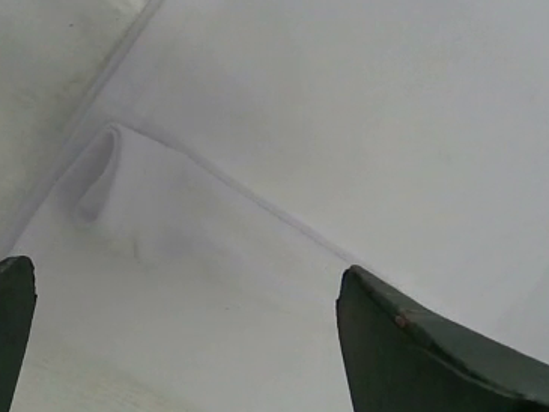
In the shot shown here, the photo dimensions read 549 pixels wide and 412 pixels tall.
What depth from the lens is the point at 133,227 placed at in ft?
0.730

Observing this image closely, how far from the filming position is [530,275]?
1.044ft

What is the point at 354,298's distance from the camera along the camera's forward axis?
0.135 m

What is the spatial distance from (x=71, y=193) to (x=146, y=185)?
28mm

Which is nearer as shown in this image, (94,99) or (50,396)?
(94,99)

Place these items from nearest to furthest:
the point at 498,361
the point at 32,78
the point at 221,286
the point at 498,361 → the point at 32,78 → the point at 221,286

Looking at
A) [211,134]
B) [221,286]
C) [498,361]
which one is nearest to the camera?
[498,361]

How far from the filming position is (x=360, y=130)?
245 mm

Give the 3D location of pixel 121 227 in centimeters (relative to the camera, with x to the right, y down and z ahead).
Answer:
(-5.8, 0.8, 22.0)

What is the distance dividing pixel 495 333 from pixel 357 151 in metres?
0.144

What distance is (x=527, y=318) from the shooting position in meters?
0.331

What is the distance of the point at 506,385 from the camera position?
0.078 m

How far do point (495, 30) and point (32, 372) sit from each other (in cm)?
23.4

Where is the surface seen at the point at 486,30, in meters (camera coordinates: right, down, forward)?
(0.085, -0.071, 0.250)

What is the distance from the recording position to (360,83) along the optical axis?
0.237m

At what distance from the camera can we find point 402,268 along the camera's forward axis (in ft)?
0.928

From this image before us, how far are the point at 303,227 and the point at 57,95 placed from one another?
11.3 centimetres

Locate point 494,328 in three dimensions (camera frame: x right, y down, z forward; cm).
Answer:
(11.4, 6.4, 32.4)

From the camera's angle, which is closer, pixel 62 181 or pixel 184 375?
pixel 62 181

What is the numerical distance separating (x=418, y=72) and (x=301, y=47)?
0.053 m

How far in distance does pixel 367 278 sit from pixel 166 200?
0.112 m

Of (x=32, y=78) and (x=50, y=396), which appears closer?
(x=32, y=78)

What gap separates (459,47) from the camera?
0.814ft
